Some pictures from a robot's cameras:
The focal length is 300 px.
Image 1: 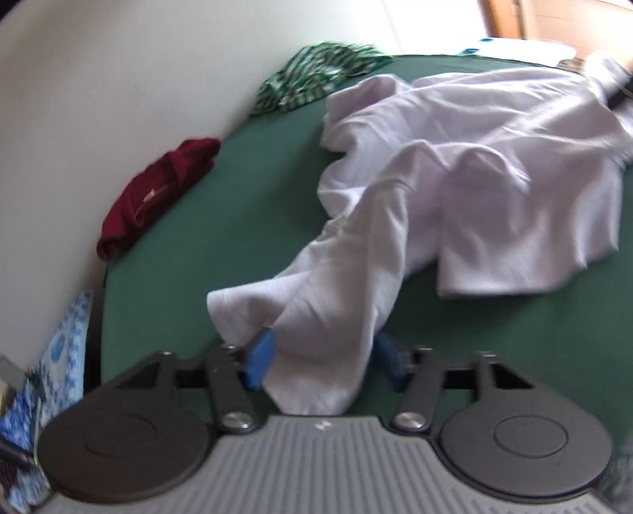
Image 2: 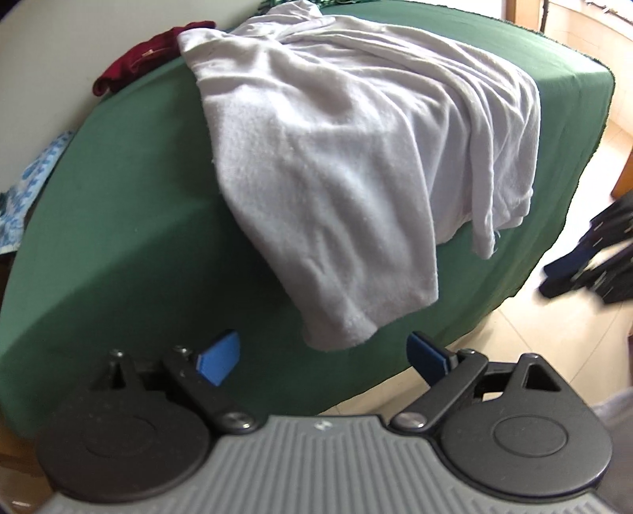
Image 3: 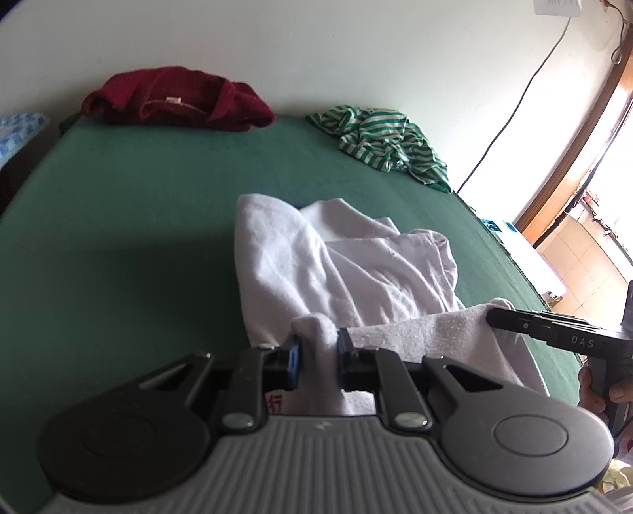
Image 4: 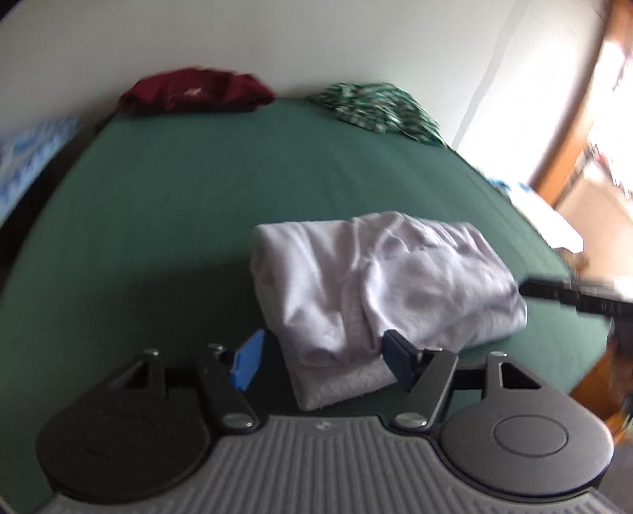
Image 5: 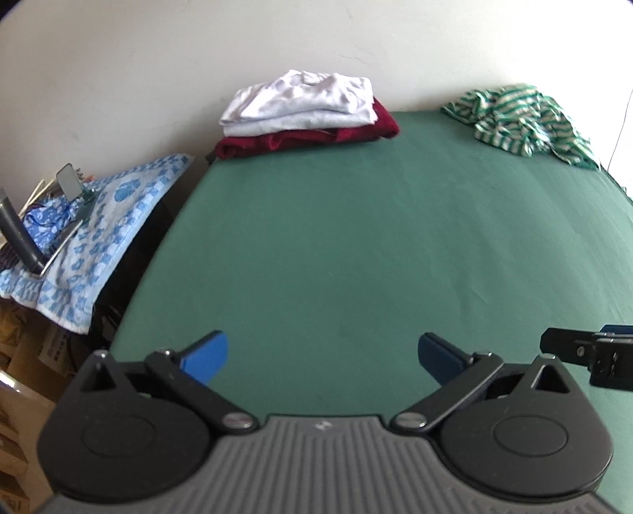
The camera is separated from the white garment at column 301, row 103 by 40.3 cm.
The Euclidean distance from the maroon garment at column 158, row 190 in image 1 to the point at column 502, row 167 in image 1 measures 52.9 cm.
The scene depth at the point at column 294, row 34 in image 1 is 58.3 cm.
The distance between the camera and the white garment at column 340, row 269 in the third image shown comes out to 25.2 cm.
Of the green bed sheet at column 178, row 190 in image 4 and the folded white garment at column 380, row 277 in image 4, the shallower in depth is the folded white garment.
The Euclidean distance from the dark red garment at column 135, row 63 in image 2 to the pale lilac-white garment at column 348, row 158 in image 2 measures 63.0 cm.
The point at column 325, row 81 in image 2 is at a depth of 15.9 cm.
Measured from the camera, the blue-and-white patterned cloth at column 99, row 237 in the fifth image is 42.5 cm away.
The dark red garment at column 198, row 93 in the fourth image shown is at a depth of 45.0 cm.
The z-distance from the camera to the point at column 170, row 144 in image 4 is 36.8 cm.
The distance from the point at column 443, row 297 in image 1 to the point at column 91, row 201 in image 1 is 74.1 cm.
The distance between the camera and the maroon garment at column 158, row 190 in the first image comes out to 47.0 cm.
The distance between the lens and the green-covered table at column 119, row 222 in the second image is 13.9 cm.
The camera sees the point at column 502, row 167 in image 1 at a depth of 14.2 cm.
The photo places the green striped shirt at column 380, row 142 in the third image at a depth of 55.7 cm.
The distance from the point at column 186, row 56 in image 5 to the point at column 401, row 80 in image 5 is 46.7 cm.
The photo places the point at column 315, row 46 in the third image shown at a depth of 49.1 cm.
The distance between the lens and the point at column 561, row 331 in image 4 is 27.9 cm.
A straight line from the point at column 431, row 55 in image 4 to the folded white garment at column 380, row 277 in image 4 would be 82.9 cm long.
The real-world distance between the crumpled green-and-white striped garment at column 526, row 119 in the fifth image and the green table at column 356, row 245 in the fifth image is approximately 44.2 cm.
